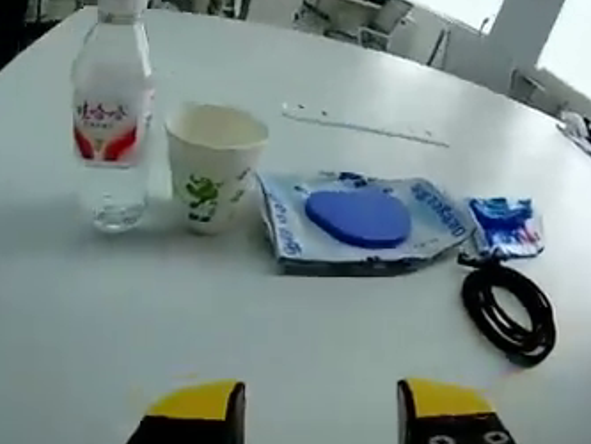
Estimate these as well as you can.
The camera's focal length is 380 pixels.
Horizontal centring requires the small blue-and-pink packet to move toward the left.
Since the small blue-and-pink packet won't move, the paper cup must go to the right in the image to meet it.
Horizontal move in the image needed to bring the blue disc to the small blue-and-pink packet: right.
the depth move for the paper cup to reach the small blue-and-pink packet, relative to the camera, is farther
